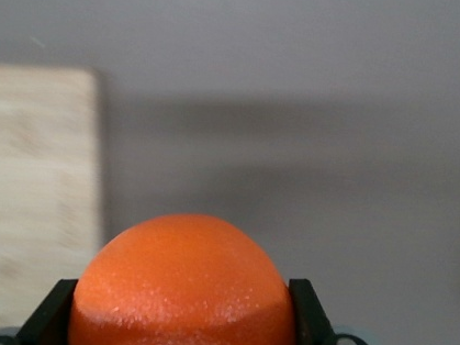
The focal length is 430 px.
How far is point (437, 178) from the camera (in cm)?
35.4
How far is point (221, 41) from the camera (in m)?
0.332
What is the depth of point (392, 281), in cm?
37.8
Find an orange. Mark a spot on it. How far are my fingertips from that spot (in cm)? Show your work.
Where the fingertips would meet: pixel (184, 294), depth ≈ 16.4 cm
Orange: pixel (181, 309), depth ≈ 12.2 cm
Ahead = object depth − fingertip depth = 12.2 − 16.4 = -4.2 cm
Right of the fingertips ≈ 0.2 cm
Down from the fingertips ≈ -1.2 cm
Total distance = √(ahead² + right² + down²) = √((-4.2)² + 0.2² + (-1.2)²) = 4.4 cm
